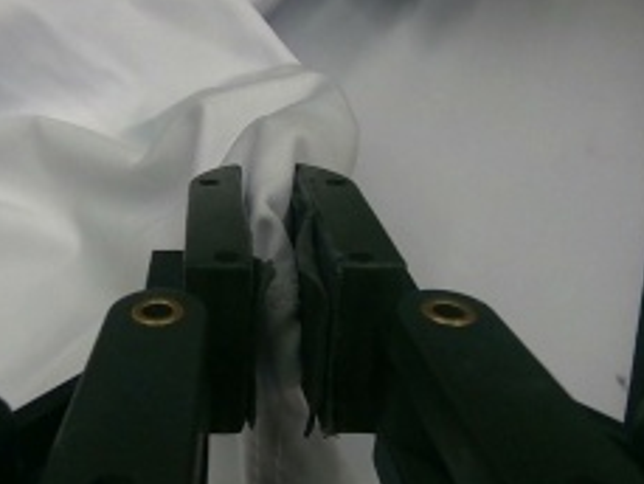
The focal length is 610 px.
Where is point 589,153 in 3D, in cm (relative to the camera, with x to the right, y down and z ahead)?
(7.5, -2.6, 19.0)

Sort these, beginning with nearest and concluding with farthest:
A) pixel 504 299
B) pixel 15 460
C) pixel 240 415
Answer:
1. pixel 15 460
2. pixel 240 415
3. pixel 504 299

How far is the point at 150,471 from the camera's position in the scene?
0.171ft

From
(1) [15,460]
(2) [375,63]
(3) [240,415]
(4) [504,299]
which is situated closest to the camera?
(1) [15,460]

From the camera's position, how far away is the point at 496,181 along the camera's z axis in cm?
18.0

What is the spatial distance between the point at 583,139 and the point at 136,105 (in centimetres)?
13.4

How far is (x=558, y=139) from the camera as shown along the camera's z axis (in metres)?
0.192

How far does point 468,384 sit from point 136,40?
0.550 feet

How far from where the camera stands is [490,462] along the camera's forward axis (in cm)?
5.7

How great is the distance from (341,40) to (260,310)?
13.8 centimetres

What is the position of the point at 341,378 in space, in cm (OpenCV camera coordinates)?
(0.2, 1.9, 8.7)

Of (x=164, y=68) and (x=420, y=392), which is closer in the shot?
(x=420, y=392)

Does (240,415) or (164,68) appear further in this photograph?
(164,68)

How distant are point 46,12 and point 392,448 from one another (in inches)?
7.36

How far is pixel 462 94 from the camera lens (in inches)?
7.82

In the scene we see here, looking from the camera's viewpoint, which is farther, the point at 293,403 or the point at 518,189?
the point at 518,189

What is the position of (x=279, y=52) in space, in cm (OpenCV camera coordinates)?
(-1.4, -5.9, 19.1)

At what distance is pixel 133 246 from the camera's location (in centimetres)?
15.7

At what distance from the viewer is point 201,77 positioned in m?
0.186

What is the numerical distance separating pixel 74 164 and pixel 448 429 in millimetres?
141

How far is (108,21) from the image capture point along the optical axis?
19.6 centimetres

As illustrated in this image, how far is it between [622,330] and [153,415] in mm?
133

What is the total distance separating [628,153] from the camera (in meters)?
0.192
